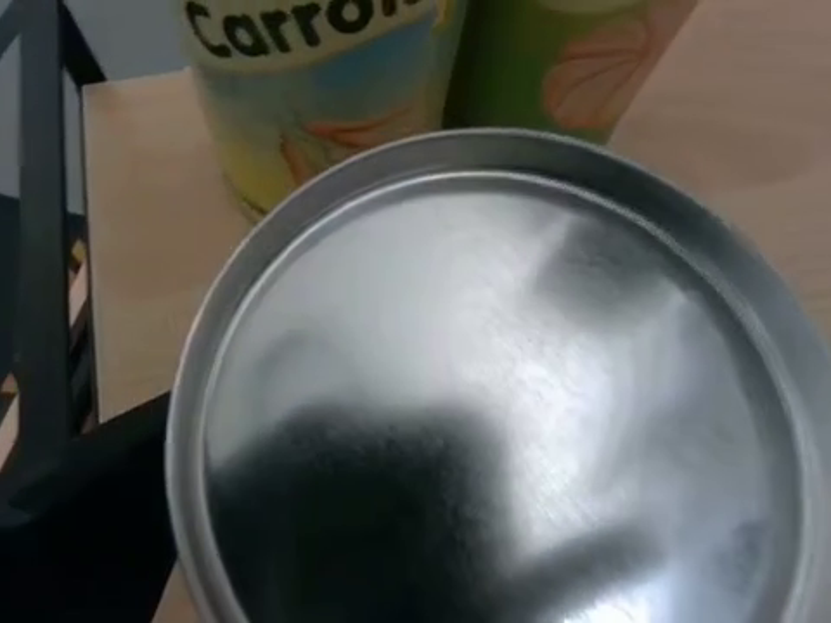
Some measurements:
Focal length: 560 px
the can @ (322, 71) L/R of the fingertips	left
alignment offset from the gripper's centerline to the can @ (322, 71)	left 2.0 cm, up 6.3 cm
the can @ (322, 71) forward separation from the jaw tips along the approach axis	2.1 cm
